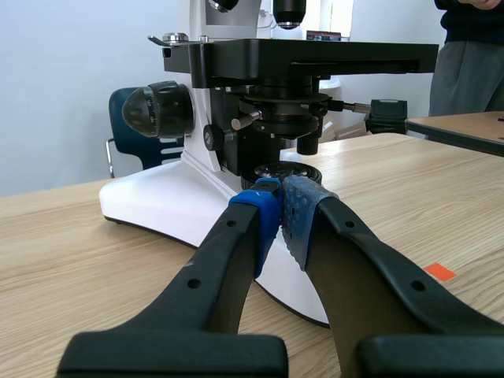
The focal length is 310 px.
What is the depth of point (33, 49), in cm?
90.6
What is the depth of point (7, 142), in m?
0.923
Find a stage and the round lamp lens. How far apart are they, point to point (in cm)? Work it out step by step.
Stage: at (315, 59), depth ≈ 14.7 cm
Round lamp lens: at (290, 168), depth ≈ 25.2 cm
Offset across the image ≈ 4.3 cm
Depth offset = 25.2 - 14.7 = 10.5 cm
Total distance = sqrt(offset across the image^2 + depth offset^2) = sqrt(4.3^2 + 10.5^2) = 11.3 cm
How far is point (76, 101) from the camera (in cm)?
101.1
